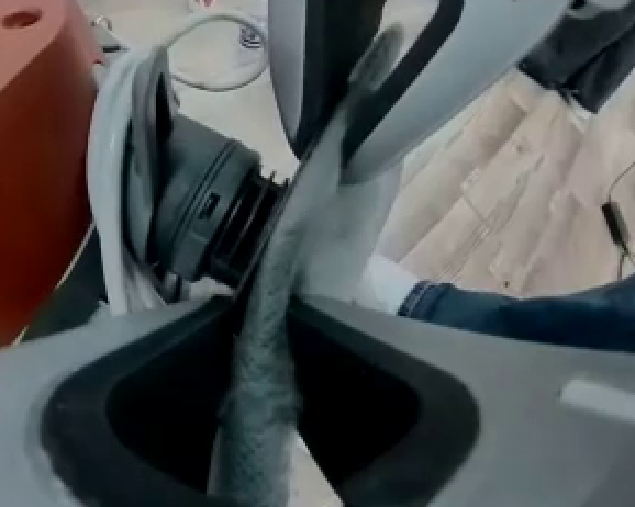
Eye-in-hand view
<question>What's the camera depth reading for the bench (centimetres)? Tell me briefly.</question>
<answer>The camera can't see the bench from here.</answer>
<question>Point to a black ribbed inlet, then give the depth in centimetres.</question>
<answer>column 201, row 205, 10.5 cm</answer>
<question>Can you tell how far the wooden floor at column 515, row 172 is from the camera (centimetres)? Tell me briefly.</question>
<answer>About 75.0 cm from the camera.</answer>
